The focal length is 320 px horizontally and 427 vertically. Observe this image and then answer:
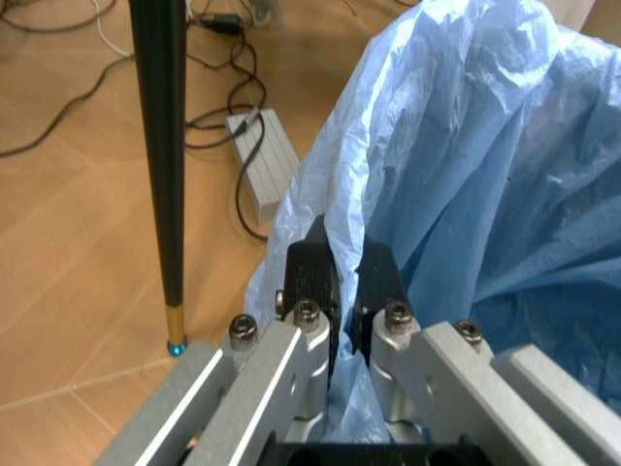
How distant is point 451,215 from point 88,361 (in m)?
0.561

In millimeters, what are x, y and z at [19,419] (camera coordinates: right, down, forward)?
(-413, 200, 443)

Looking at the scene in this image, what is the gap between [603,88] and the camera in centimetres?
13.9

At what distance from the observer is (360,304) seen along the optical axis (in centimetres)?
9.3

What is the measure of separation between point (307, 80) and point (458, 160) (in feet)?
3.116

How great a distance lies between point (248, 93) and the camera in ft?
3.069

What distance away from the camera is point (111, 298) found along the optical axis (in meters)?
0.552

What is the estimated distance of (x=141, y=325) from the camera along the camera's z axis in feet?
1.761

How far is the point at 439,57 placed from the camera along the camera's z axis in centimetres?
12.8

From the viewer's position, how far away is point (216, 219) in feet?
2.204

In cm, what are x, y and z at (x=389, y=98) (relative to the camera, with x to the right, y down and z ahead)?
(3.1, -3.9, 12.1)

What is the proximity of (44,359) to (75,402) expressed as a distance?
0.080 meters

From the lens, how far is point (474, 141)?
5.66 inches

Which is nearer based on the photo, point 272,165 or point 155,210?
point 155,210

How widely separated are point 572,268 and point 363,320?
0.151 m

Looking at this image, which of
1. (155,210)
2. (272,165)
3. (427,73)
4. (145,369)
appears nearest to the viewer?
(427,73)

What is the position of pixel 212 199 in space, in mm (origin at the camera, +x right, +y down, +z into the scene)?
(-216, -56, 698)

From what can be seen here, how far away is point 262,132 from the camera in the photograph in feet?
2.551

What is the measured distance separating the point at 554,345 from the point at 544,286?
27 mm

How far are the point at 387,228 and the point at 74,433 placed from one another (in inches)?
20.38

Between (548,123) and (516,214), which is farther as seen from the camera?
(516,214)

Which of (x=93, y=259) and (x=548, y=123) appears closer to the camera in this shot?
(x=548, y=123)

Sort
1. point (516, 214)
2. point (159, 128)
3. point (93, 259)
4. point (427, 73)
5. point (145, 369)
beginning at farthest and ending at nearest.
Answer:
point (93, 259) → point (145, 369) → point (159, 128) → point (516, 214) → point (427, 73)
